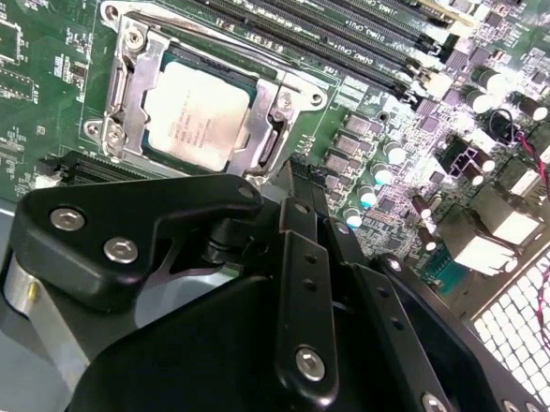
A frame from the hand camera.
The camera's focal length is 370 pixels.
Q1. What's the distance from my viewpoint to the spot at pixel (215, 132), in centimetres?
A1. About 17.1 centimetres.

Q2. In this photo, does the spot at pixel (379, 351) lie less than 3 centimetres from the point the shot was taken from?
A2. No.

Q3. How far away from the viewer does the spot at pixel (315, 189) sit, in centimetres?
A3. About 14.4 centimetres.

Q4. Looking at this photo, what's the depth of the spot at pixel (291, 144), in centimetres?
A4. About 18.1 centimetres.

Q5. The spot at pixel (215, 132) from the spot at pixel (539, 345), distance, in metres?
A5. About 0.165 metres.

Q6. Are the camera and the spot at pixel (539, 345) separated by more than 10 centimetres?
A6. Yes.

